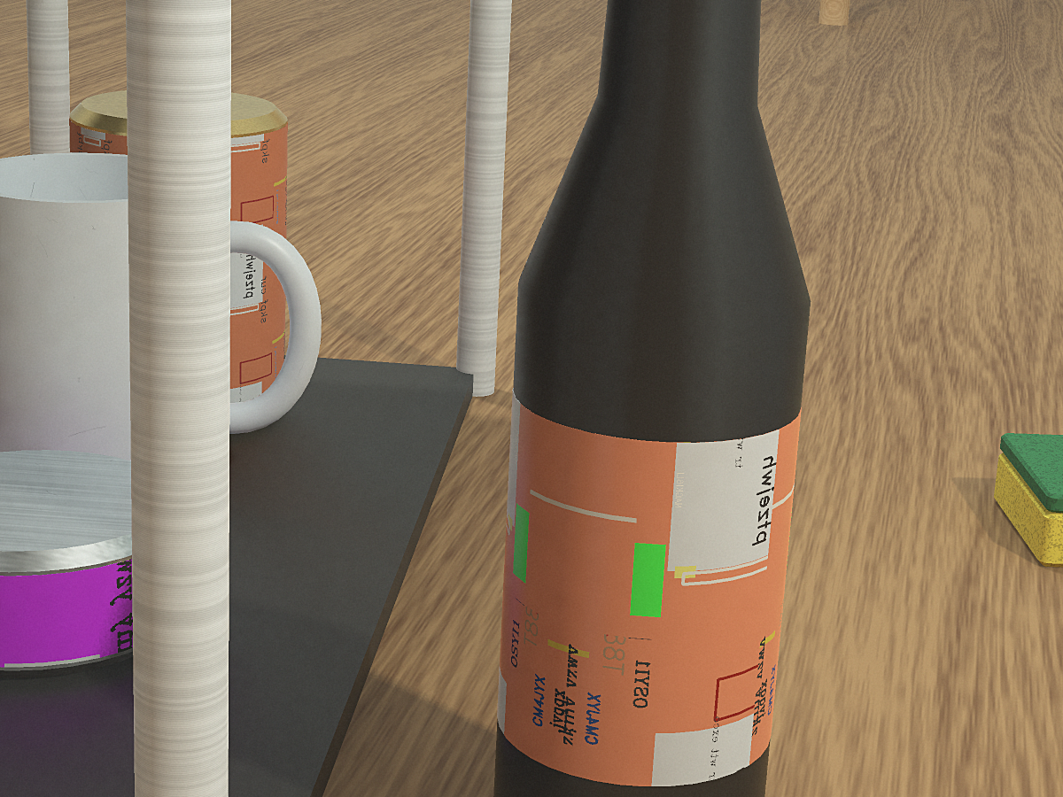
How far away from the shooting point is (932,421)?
0.801 m

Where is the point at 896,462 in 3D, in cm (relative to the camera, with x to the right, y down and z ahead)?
(13.3, 2.3, 75.1)

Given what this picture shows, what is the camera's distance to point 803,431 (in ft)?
2.561

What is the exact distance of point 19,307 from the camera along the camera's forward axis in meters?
0.612

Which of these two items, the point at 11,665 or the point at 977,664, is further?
the point at 977,664

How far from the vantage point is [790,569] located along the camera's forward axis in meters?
0.648

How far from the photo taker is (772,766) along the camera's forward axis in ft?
1.711

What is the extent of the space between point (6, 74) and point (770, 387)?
3.811 ft

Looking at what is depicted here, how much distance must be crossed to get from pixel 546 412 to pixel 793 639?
210 millimetres

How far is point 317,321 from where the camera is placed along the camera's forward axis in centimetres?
64.9

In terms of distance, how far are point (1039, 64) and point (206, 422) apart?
156.7cm

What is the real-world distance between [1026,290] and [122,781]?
0.643 meters

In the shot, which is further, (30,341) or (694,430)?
(30,341)

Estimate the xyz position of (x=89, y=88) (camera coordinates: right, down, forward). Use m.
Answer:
(-0.306, -0.214, 1.426)

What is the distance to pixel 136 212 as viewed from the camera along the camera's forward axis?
307 millimetres

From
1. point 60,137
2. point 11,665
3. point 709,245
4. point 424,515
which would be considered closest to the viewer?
point 709,245

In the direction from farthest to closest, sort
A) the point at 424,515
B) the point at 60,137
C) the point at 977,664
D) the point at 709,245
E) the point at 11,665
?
1. the point at 60,137
2. the point at 424,515
3. the point at 977,664
4. the point at 11,665
5. the point at 709,245

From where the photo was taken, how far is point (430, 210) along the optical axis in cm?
111.4

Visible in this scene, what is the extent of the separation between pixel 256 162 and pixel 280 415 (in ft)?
0.302

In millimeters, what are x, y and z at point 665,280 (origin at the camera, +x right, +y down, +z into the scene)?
(26, -23, 395)

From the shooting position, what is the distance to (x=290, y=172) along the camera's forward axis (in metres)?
1.192

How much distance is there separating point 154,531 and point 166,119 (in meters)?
0.065
